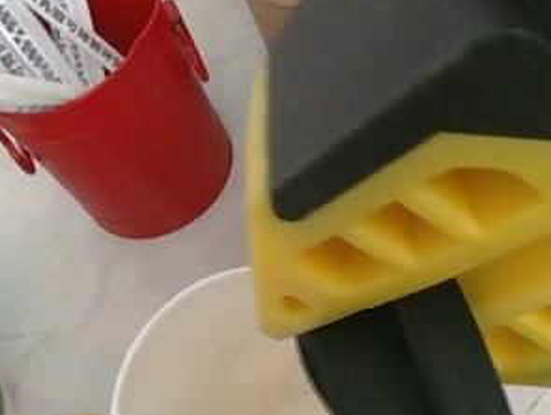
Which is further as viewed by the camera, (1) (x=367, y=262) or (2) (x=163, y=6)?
(2) (x=163, y=6)

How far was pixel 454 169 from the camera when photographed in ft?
0.25

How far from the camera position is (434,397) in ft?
0.30

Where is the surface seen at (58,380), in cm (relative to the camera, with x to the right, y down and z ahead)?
(-10.8, 8.7, 38.2)

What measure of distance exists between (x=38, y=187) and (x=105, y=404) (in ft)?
0.49

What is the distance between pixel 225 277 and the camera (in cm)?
25.7

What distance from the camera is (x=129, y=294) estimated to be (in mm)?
396

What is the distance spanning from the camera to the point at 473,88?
0.06 metres

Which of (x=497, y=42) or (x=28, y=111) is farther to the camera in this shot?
(x=28, y=111)

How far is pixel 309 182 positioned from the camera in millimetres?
76

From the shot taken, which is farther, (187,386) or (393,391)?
(187,386)

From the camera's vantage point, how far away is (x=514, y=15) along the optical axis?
0.194ft

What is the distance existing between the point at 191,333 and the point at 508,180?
8.00 inches

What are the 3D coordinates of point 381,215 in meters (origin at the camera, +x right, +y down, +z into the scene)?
(0.012, 0.001, 0.084)

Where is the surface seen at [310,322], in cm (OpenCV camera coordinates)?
(0.5, 1.6, 10.2)

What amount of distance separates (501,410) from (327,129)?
42mm

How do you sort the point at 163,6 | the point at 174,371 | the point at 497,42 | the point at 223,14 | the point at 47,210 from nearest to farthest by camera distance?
1. the point at 497,42
2. the point at 174,371
3. the point at 163,6
4. the point at 47,210
5. the point at 223,14

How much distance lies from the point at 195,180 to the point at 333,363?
0.980 feet

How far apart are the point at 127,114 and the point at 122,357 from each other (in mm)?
125

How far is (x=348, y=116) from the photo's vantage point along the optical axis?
7.2cm

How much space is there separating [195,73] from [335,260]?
0.30m

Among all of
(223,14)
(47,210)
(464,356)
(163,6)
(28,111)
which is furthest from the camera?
(223,14)

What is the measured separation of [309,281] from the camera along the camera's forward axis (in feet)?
0.31
